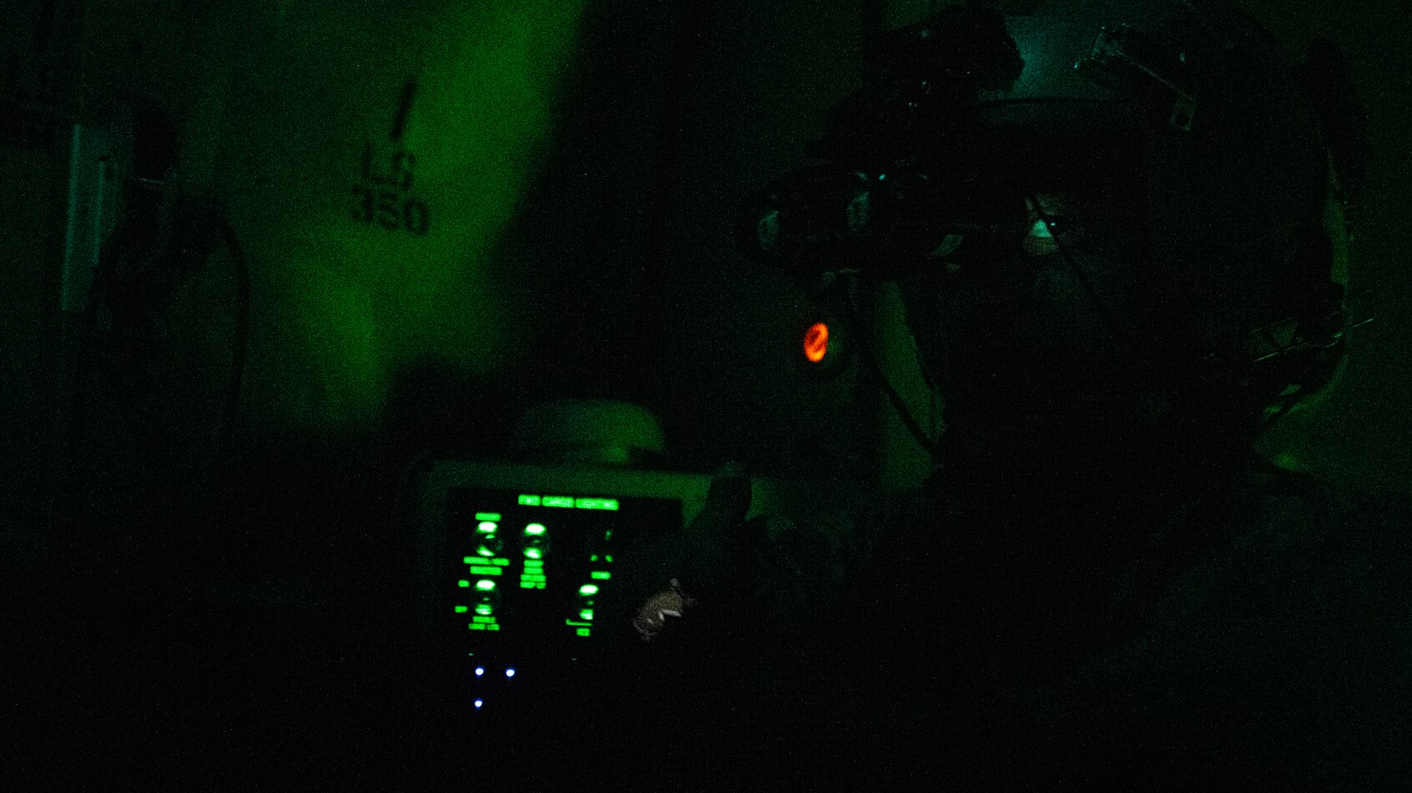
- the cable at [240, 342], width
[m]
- I'd say 0.009 m.
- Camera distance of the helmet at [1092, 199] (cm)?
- It's roughly 148.4 cm from the lens.
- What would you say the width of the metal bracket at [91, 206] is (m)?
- Just about 0.047 m.
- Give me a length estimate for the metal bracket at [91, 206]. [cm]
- 15.1 cm, roughly.
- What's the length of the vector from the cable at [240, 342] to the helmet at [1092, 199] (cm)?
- Around 74.7 cm, point to point.
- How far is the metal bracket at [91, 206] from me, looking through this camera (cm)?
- I'd estimate 167.3 cm.
